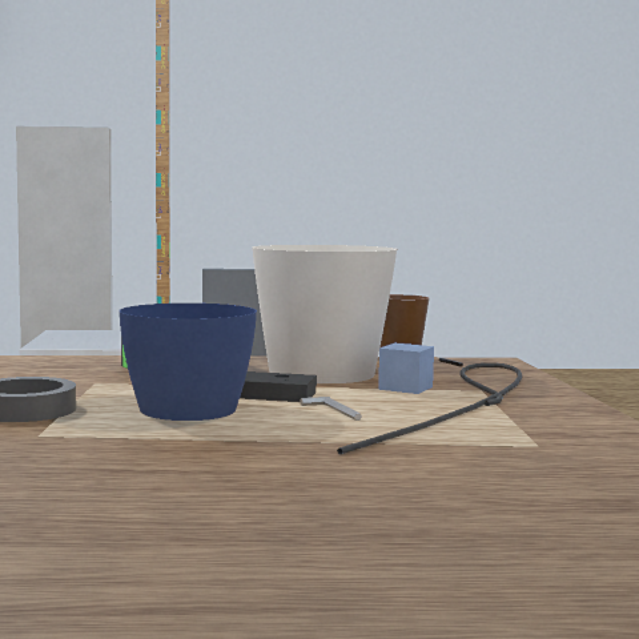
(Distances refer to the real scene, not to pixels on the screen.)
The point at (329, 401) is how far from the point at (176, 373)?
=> about 172 millimeters
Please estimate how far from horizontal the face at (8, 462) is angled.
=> about 0 deg
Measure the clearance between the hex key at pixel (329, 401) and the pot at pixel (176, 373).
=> about 64 millimeters
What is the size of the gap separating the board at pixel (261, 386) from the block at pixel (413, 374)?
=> about 72 millimeters
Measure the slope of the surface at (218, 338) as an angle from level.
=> about 83 deg
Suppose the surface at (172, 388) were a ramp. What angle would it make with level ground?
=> about 76 deg
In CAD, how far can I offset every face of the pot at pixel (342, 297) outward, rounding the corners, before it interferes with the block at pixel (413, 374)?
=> about 26 millimeters
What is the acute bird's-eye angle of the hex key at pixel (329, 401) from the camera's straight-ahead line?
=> about 23 deg
